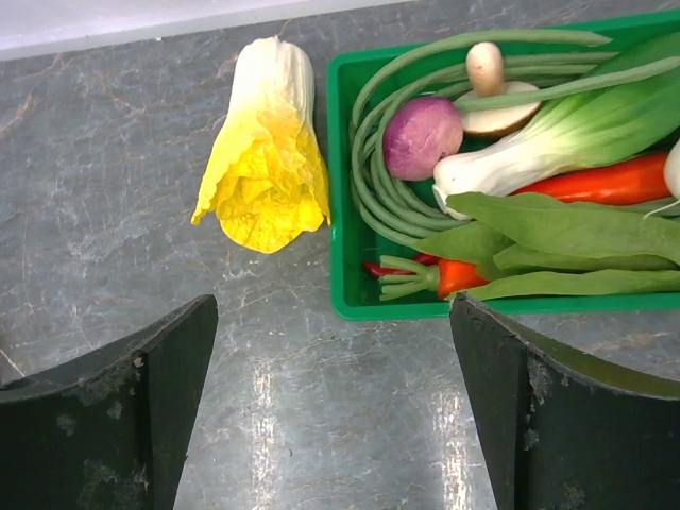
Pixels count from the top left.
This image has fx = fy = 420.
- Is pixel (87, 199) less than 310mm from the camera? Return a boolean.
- False
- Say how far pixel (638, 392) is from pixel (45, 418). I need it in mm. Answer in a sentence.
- Pixel (638, 392) and pixel (45, 418) are 91mm apart.
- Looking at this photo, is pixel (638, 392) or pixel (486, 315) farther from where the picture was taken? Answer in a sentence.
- Comparing pixel (638, 392) with pixel (486, 315), the object at greater depth is pixel (486, 315).
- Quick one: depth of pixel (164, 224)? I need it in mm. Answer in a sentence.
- From the lens, pixel (164, 224) is about 450mm away.
